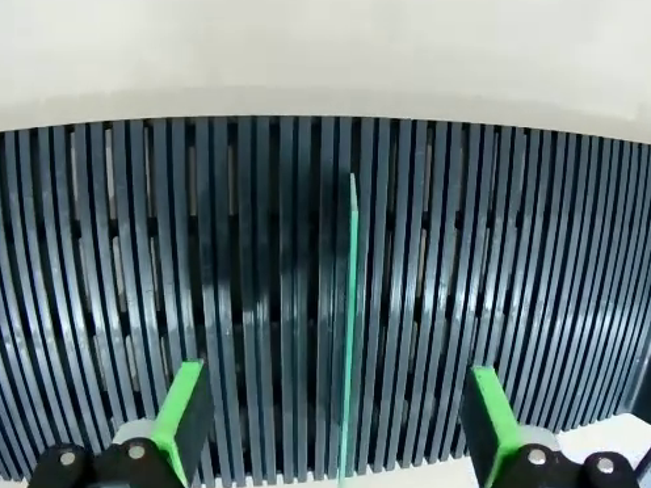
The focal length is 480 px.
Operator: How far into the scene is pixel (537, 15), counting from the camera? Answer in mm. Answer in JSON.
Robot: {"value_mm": 201}
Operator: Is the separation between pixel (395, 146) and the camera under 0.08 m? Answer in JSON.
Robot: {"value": false}
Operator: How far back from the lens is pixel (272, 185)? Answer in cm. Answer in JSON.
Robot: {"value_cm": 18.0}
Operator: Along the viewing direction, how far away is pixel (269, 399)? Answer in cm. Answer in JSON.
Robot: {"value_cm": 20.4}
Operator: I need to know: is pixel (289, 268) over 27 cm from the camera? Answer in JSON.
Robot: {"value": false}
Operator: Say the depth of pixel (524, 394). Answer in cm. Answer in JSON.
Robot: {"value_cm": 23.6}
